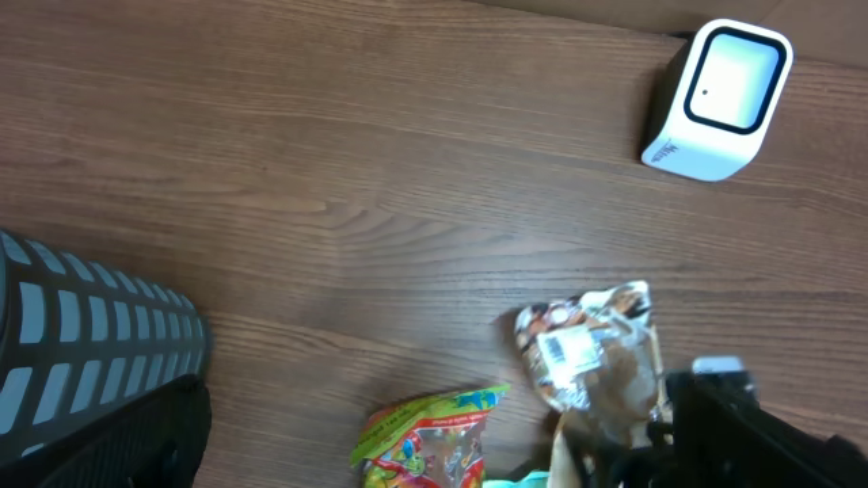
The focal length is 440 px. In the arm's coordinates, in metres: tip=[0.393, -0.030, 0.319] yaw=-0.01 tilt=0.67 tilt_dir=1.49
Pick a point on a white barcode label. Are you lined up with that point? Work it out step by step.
White barcode label: at (567, 347)
Where the gripper would land, going straight down: (414, 352)
Offset right in the image ~ 0.133 m
Offset up in the image ~ 0.006 m
Image right, in the arm's axes = (cos(yaw), sin(yaw)) = (cos(-0.01), sin(-0.01)) = (1.000, -0.010)
Image up, in the arm's axes = (-sin(yaw), cos(yaw)) = (0.010, 1.000)
Move = offset right * image right + offset up * image up = 0.133 * (1.000, -0.010) + 0.006 * (0.010, 1.000) = (0.133, 0.005) m
New position = tip + move = (0.393, -0.030) + (0.133, 0.005) = (0.526, -0.025) m
Distance to move = sqrt(0.133**2 + 0.005**2) = 0.133 m
Lined up (within 0.02 m)? 0.133 >= 0.02, so no
